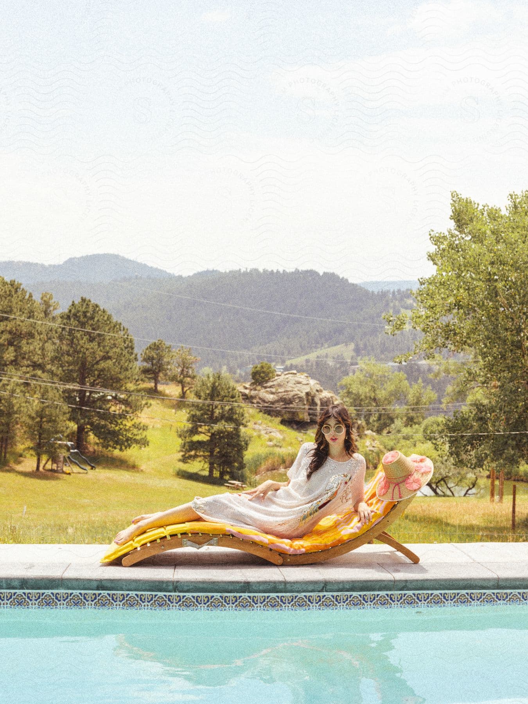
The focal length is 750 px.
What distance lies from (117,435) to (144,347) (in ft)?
12.2

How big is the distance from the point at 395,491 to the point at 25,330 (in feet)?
73.6

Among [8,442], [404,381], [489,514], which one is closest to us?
[489,514]

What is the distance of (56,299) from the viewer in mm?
27297

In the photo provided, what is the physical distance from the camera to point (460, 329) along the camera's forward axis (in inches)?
579

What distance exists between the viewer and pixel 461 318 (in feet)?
47.5

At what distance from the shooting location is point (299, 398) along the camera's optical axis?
29.5m

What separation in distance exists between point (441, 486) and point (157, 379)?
1122cm

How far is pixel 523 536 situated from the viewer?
1008 cm

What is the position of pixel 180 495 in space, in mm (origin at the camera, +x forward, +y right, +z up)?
(25844, -2847, -4911)

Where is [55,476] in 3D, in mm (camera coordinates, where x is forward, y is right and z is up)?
(24562, -6794, -4069)

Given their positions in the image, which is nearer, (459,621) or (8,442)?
(459,621)

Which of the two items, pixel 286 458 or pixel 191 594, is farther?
pixel 286 458

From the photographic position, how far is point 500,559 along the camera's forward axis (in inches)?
215

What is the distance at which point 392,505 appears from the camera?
16.2 ft

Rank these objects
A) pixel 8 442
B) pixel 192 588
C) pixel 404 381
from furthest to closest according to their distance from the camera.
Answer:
pixel 404 381 > pixel 8 442 > pixel 192 588

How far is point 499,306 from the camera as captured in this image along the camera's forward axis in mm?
13297

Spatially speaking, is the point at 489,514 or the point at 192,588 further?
the point at 489,514

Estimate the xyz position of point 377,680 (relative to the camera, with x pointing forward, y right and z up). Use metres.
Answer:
(3.95, 0.59, -1.72)

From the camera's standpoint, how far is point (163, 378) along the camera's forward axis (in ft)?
91.6

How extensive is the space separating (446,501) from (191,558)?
18.1 meters

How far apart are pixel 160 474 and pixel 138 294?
8.48m

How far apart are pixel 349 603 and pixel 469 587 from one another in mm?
807
